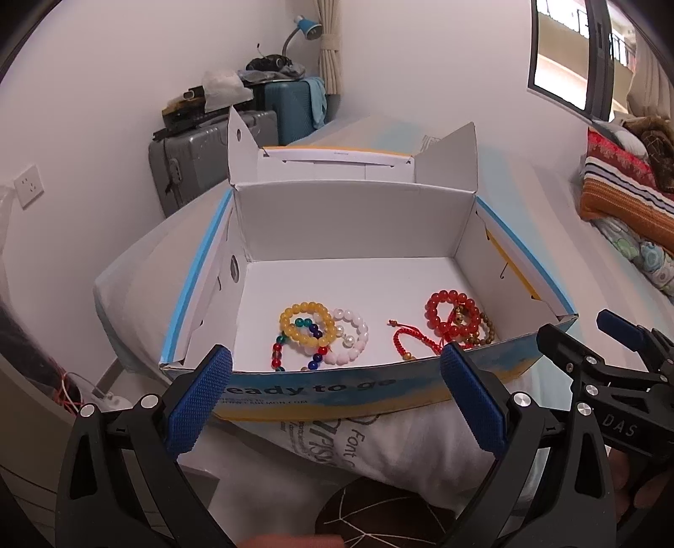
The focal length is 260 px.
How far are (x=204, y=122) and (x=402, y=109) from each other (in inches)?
37.28

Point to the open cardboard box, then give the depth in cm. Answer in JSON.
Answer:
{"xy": [337, 236], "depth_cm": 34.9}

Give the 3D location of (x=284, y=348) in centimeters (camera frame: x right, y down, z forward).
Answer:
(-5.4, 7.6, 26.6)

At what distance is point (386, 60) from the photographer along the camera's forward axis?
0.933 m

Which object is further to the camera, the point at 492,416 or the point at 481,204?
the point at 481,204

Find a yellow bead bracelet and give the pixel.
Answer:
(307, 322)

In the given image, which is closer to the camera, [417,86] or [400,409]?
[400,409]

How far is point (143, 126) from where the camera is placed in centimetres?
55.9

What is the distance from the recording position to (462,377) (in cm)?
8.5

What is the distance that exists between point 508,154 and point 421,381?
1.355 metres

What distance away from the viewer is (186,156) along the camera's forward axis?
0.579m

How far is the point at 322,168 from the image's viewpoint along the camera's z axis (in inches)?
19.80

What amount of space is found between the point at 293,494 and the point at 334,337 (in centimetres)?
60.7

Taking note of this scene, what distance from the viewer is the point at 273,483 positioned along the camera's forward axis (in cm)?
54.1

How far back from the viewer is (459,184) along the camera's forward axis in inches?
14.21

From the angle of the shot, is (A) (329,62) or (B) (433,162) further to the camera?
(A) (329,62)

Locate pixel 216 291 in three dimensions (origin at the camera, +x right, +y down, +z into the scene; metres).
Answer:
(-0.111, 0.013, 0.225)

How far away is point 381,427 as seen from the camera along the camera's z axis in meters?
0.221

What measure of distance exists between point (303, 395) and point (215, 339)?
103 millimetres
